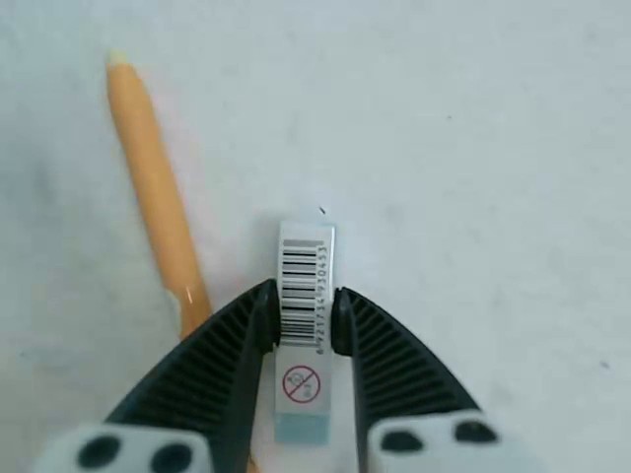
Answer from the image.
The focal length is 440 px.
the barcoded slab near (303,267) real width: 1.5 centimetres
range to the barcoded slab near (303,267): 13.5 centimetres
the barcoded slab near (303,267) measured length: 6.7 centimetres
